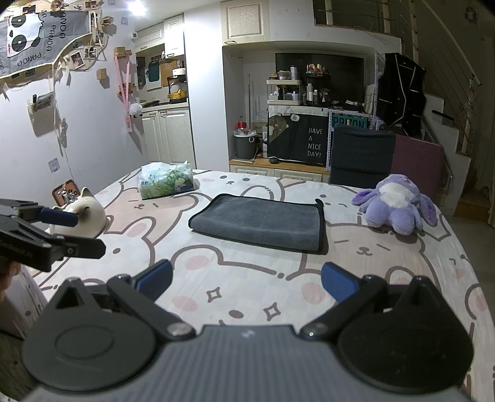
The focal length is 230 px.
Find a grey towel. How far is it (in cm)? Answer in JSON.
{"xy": [244, 219], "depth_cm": 54.3}
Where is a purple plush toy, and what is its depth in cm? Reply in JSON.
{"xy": [394, 204], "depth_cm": 47.1}
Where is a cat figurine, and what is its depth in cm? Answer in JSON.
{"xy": [86, 207], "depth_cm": 48.6}
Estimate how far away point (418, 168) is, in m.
1.543
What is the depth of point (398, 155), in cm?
156.1
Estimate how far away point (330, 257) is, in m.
0.436
